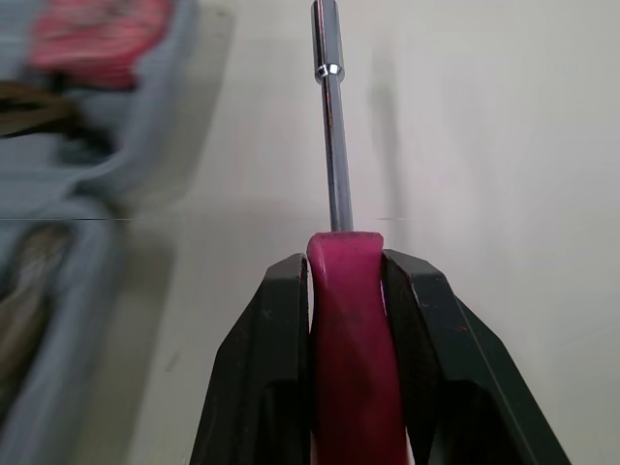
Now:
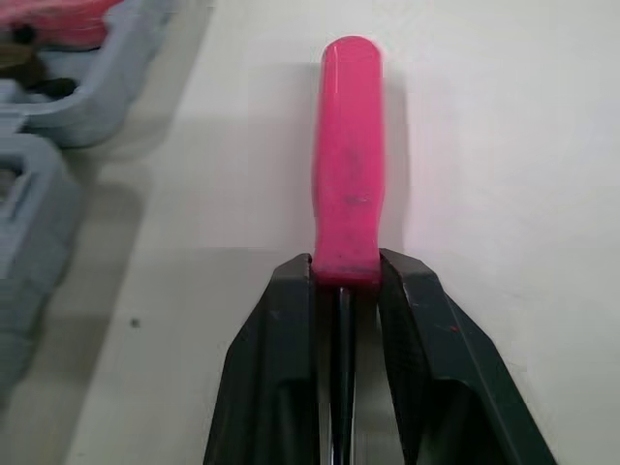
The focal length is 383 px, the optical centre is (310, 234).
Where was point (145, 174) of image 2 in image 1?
[175, 223]
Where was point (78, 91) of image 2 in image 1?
[117, 151]
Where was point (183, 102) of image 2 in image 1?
[207, 151]
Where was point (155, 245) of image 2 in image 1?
[187, 292]
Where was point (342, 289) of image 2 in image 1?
moved
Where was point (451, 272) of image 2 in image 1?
hidden
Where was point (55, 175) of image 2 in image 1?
[105, 237]
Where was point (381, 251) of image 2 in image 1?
on the gripper
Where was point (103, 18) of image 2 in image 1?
[134, 68]
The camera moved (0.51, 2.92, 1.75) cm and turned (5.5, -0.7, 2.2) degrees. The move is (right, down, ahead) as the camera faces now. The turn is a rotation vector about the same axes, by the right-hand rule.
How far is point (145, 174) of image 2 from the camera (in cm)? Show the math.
Match in image 1: (175, 223)
Lens distortion: small
With the camera's turn undone = (175, 223) rotated by (-5.5, 0.7, -2.2) degrees = (180, 265)
Disparity in y = 265 − 174 = 91 px
Pixels from centre = 265 − 234 = 31 px
Depth = (focal length × move down − pixels from centre × move ahead) ÷ disparity = (383 × 2.92 − 31 × 1.75) ÷ 91 = (1118.36 − 54.25) ÷ 91 = 1064.11 ÷ 91 = 11.7 cm
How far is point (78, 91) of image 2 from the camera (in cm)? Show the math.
Match in image 1: (117, 151)
Lens distortion: small
With the camera's turn undone = (117, 151) rotated by (-5.5, 0.7, -2.2) degrees = (123, 196)
Disparity in y = 196 − 91 = 105 px
Pixels from centre = 196 − 234 = -38 px
Depth = (focal length × move down − pixels from centre × move ahead) ÷ disparity = (383 × 2.92 − (-38) × 1.75) ÷ 105 = (1118.36 − (-66.5)) ÷ 105 = 1184.86 ÷ 105 = 11.3 cm
